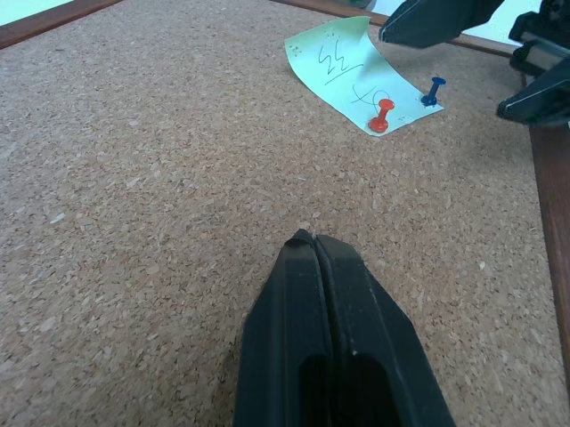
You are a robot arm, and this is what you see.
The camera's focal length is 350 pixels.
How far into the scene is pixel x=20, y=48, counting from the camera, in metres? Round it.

0.17 metres

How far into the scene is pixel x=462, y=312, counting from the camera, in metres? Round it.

0.10 metres

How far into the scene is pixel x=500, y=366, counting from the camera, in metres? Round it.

0.09 metres

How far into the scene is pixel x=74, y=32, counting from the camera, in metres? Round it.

0.19 metres

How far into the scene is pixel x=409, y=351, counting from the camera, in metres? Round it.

0.06 metres

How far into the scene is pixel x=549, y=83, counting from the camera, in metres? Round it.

0.12 metres

